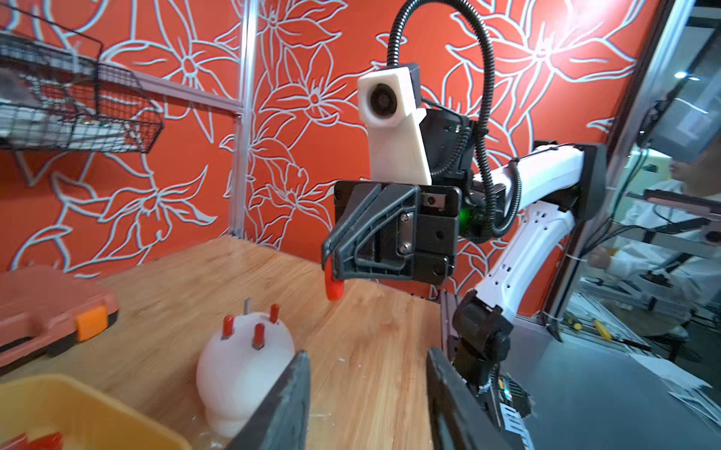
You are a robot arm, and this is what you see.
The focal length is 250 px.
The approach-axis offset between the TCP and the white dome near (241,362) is 13.2 cm.
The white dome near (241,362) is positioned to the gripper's left.
